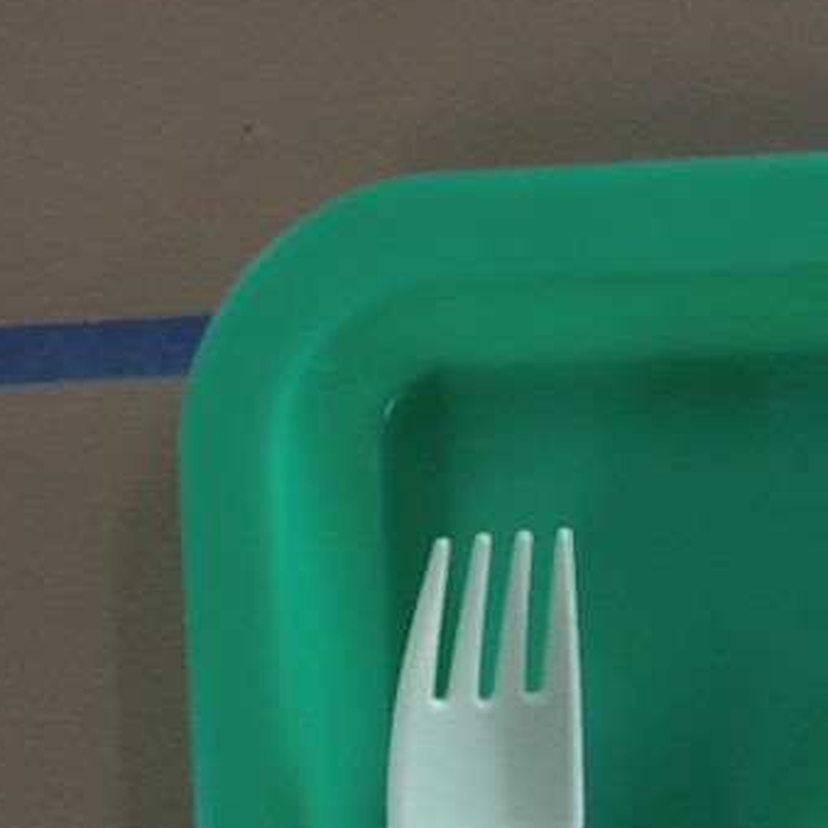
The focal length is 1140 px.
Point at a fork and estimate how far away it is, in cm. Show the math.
Pixel: (483, 807)
Edge pixels: (388, 775), (581, 775)
Span in the image = 581 - 388 = 193 px
Physical span ≈ 2.6 cm
Depth = focal length × physical span / span in the image = 1140 × 2.6 / 193 = 15.4 cm
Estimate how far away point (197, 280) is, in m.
0.19
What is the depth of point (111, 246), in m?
0.19
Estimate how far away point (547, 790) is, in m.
0.15
